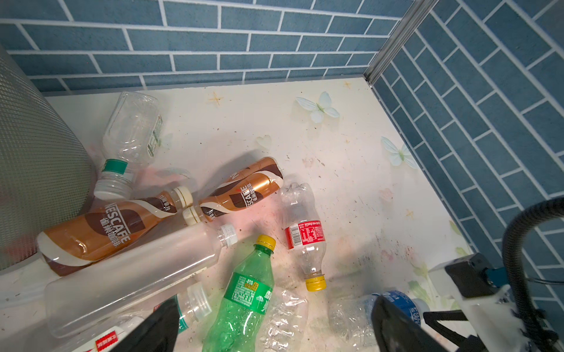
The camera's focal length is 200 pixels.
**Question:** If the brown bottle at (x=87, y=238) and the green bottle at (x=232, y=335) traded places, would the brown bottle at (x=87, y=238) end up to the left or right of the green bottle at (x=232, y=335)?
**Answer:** Right.

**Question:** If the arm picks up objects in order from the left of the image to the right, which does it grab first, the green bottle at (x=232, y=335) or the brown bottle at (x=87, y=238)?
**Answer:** The brown bottle.

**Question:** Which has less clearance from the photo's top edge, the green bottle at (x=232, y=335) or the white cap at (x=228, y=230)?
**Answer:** The white cap.

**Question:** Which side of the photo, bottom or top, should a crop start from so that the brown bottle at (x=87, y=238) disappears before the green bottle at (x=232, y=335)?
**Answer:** Top.

